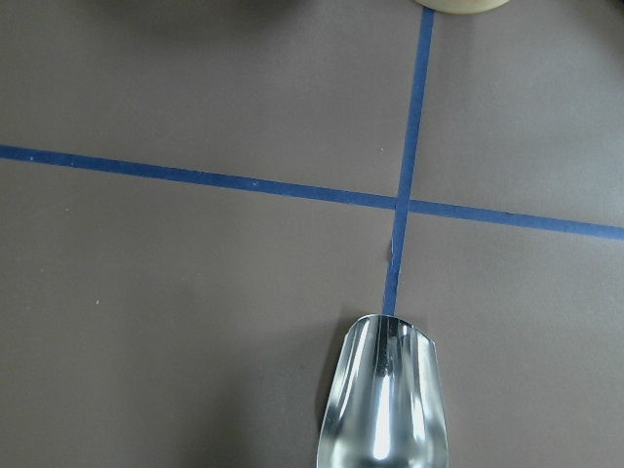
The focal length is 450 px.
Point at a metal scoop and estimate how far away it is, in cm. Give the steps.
Location: (384, 414)
Endpoints: (331, 391), (440, 391)
Span in pixels = 440 - 331 = 109 px
True span ≈ 8.4 cm
Distance from the camera = focal length · true span / span in pixels = 450 · 8.4 / 109 = 34.7 cm
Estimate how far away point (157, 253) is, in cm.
34.9
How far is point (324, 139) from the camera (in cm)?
35.7
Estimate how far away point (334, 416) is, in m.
0.335
